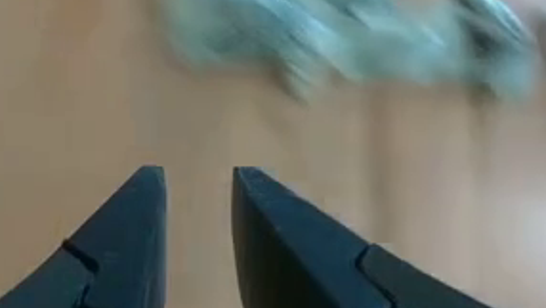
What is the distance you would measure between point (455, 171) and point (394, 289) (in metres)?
0.158

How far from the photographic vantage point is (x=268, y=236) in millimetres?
85

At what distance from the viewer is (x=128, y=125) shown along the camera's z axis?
167 mm

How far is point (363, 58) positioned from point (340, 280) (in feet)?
0.444

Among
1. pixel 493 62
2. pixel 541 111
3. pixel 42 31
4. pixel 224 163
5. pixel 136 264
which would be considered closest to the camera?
pixel 136 264

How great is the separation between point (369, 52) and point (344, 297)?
140 mm

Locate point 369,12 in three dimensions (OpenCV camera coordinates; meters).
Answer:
(0.029, -0.044, 0.198)

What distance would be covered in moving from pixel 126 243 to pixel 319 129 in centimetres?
12.6

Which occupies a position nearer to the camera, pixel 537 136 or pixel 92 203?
pixel 92 203

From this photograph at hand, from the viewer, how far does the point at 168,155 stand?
172 millimetres

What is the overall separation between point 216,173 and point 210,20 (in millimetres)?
43

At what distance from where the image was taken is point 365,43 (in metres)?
0.197

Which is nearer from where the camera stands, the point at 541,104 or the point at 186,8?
the point at 186,8

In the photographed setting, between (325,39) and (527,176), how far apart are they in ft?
0.314

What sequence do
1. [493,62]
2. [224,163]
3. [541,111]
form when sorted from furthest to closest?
1. [541,111]
2. [493,62]
3. [224,163]

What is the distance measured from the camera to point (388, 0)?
20.5 cm

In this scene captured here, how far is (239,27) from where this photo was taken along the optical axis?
17.1 centimetres

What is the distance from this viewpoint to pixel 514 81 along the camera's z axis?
0.222 m

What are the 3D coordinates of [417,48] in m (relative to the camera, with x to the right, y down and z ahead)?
(0.045, -0.034, 0.211)

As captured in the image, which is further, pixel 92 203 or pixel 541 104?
pixel 541 104

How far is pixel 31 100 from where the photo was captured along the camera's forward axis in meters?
0.154

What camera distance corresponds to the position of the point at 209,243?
6.89 inches

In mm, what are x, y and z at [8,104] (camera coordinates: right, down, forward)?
(-68, -12, 151)
